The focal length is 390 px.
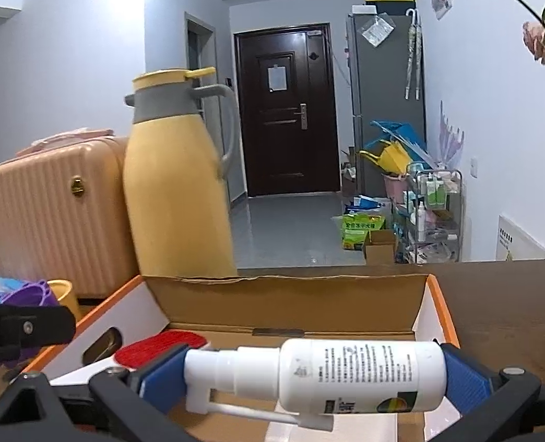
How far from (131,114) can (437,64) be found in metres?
2.123

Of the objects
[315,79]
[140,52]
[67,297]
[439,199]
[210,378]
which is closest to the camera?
[210,378]

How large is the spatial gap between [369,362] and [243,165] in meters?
4.695

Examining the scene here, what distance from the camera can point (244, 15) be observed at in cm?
429.1

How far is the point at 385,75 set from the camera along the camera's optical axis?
8.868 feet

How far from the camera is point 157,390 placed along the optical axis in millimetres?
101

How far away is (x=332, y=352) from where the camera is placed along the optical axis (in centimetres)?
11.9

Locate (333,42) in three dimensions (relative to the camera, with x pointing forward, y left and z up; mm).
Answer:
(4160, -655, 2098)

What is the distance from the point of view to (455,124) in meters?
1.919

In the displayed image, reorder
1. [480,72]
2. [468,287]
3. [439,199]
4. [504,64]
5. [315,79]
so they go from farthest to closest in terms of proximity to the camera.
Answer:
1. [315,79]
2. [439,199]
3. [480,72]
4. [504,64]
5. [468,287]

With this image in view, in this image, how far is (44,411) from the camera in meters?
0.064

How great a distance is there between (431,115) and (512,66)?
56.47 inches

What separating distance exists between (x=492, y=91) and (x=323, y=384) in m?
1.585

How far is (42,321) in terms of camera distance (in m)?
0.125

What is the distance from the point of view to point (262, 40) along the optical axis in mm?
4357

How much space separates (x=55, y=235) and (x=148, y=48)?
2.519 m

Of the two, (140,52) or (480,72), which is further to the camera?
(140,52)

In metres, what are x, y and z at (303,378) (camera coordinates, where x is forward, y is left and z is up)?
(0.113, -0.009, -0.049)

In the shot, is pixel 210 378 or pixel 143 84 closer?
pixel 210 378

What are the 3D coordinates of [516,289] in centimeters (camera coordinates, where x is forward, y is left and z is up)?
(43.8, -32.3, -8.6)

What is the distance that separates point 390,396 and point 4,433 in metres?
0.107

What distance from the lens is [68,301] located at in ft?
1.293

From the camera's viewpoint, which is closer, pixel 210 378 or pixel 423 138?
pixel 210 378
